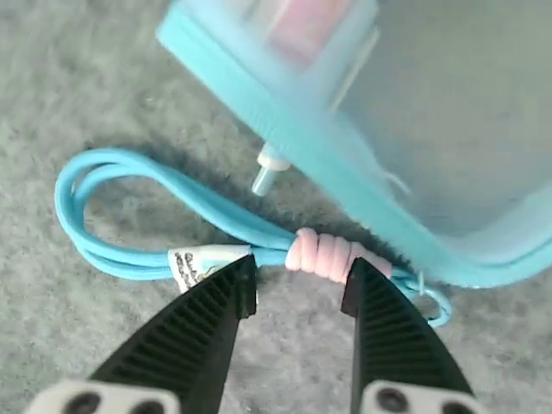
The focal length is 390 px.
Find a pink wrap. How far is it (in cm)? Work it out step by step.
Position in the image: (326, 254)
Opposite edges: (334, 281), (346, 240)
Apparent size = √((346 − 334)² + (281 − 240)²) = 43 px
Actual size ≈ 1.6 cm
Distance = focal length × actual size ÷ apparent size = 390 × 1.6 ÷ 43 = 14.5 cm
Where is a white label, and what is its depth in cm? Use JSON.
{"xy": [207, 258], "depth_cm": 14.6}
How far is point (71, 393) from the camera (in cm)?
7.2
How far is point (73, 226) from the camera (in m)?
0.157
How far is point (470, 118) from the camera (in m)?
0.119
